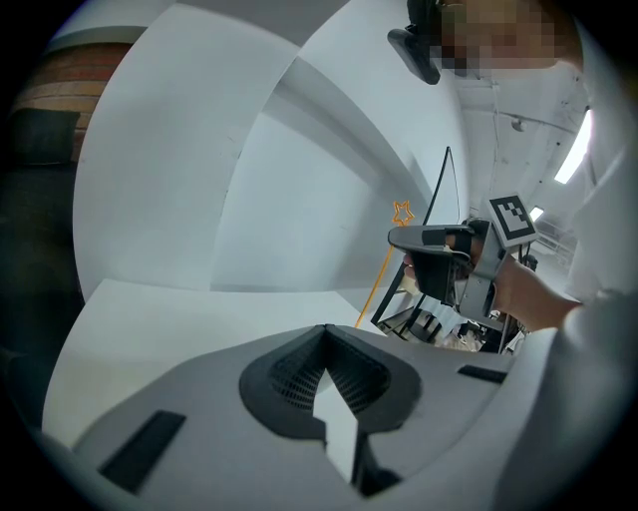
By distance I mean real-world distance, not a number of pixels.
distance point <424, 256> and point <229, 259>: roughly 57.9 centimeters
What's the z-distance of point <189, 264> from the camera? 30.2 centimeters or so.
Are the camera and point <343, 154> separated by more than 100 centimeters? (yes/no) no
